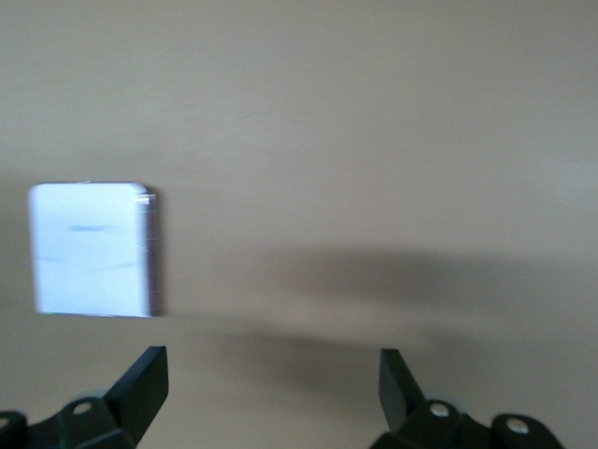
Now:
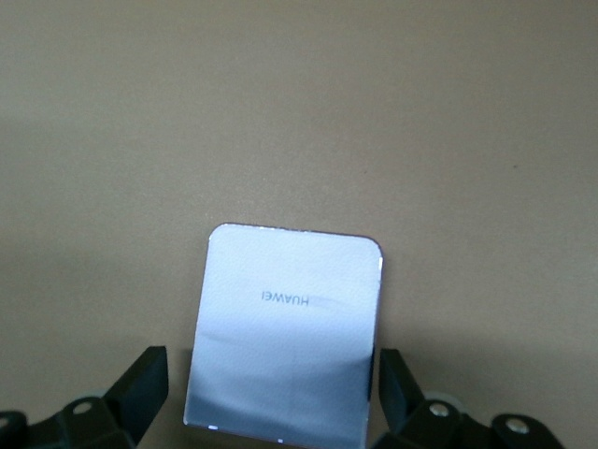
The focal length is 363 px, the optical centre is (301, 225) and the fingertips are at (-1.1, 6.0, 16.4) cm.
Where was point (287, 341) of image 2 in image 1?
[88, 255]
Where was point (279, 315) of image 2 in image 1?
[81, 240]
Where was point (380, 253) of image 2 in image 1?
[146, 191]
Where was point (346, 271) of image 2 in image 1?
[117, 207]
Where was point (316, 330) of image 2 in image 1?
[104, 246]
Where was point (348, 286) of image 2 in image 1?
[120, 216]
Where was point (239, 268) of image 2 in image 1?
[51, 213]
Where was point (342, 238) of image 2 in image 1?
[113, 184]
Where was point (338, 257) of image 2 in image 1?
[112, 198]
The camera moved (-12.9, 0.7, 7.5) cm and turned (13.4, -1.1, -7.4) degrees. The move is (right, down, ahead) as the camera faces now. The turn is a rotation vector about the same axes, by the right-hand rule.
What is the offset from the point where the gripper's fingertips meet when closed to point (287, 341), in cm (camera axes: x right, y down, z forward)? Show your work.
In image 1: (88, 255)
Lens distortion: small
With the camera's turn undone = (88, 255) rotated by (-13.4, 1.1, 7.4) degrees = (82, 314)
Parallax in x = 82 − 287 = -205 px
Pixels from centre = 82 − 301 = -219 px
Depth = (focal length × move right − pixels from centre × move ahead) ÷ parallax = (363 × (-12.9) − (-219) × 7.5) ÷ (-205) = (-4682.7 − (-1642.5)) ÷ (-205) = -3040.2 ÷ (-205) = 14.8 cm
Right of the camera = (x − centre x) × depth ÷ focal length = (287 − 301) × 14.8 ÷ 363 = -0.6 cm
Down from the camera = (y − centre y) × depth ÷ focal length = (341 − 225) × 14.8 ÷ 363 = 4.7 cm
From the fingertips = (right, down, depth) − fingertips = (-0.6, 4.7, 14.8) − (-1.1, 6.0, 16.4) = (0.5, -1.3, -1.6) cm
Between the fingers? maybe
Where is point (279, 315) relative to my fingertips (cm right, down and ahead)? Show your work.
In image 1: (81, 240)
Lens distortion: small
With the camera's turn undone = (81, 240) rotated by (-13.4, 1.1, 7.4) degrees = (79, 297)
Parallax in x = 79 − 279 = -200 px
Pixels from centre = 79 − 301 = -222 px
Depth = (focal length × move right − pixels from centre × move ahead) ÷ parallax = (363 × (-12.9) − (-222) × 7.5) ÷ (-200) = (-4682.7 − (-1665)) ÷ (-200) = -3017.7 ÷ (-200) = 15.1 cm
Right of the camera = (x − centre x) × depth ÷ focal length = (279 − 301) × 15.1 ÷ 363 = -0.9 cm
Down from the camera = (y − centre y) × depth ÷ focal length = (315 − 225) × 15.1 ÷ 363 = 3.7 cm
From the fingertips = (right, down, depth) − fingertips = (-0.9, 3.7, 15.1) − (-1.1, 6.0, 16.4) = (0.2, -2.3, -1.3) cm
Between the fingers? no
